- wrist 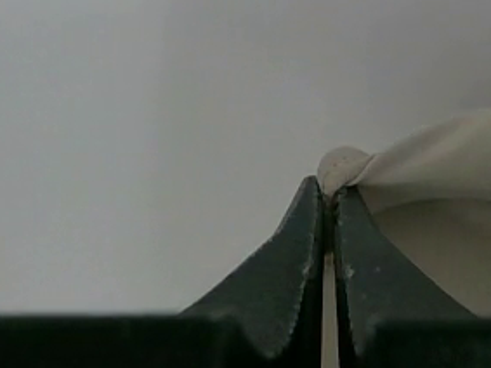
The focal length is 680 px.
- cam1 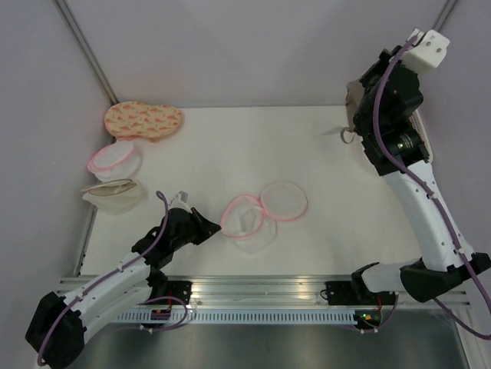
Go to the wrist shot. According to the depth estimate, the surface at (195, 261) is 0.690 m from the camera.
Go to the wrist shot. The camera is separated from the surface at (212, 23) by 0.542 m.
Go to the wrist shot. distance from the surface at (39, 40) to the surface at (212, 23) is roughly 0.130 m
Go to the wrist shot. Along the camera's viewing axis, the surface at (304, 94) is 0.608 m out.
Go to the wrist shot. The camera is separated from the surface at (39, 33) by 0.513 m.
